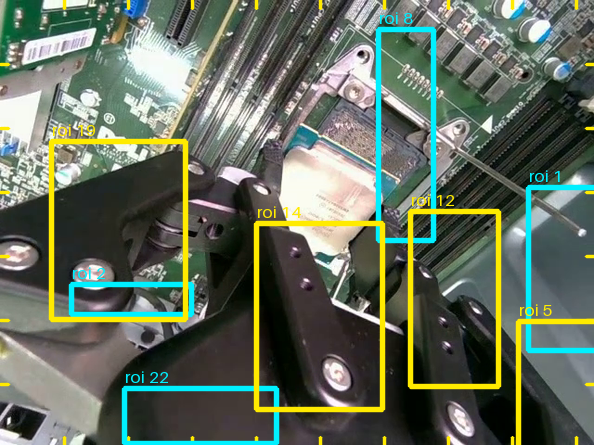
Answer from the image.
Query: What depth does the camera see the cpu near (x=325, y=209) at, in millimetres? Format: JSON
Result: {"estimate_mm": 149}
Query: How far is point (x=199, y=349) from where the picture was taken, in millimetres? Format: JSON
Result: {"estimate_mm": 61}
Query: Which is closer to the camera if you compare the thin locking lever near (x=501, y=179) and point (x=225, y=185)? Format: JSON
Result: {"estimate": "point (x=225, y=185)"}
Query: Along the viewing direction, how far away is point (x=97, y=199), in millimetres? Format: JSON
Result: {"estimate_mm": 76}
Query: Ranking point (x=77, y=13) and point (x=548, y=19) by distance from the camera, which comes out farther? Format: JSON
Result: {"estimate": "point (x=548, y=19)"}
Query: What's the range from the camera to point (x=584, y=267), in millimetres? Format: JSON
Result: {"estimate_mm": 156}
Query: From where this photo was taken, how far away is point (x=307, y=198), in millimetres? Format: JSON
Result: {"estimate_mm": 146}
